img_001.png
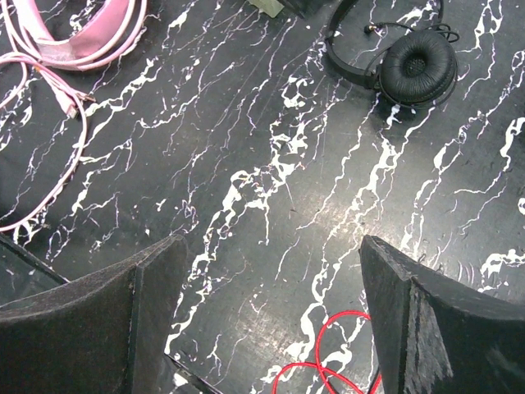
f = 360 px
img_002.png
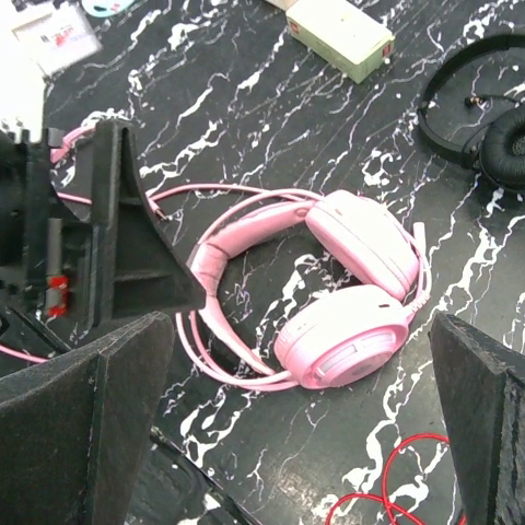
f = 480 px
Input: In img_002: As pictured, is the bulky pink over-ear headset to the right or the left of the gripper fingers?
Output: Right.
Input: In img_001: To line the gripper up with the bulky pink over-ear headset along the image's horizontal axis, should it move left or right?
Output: Left.
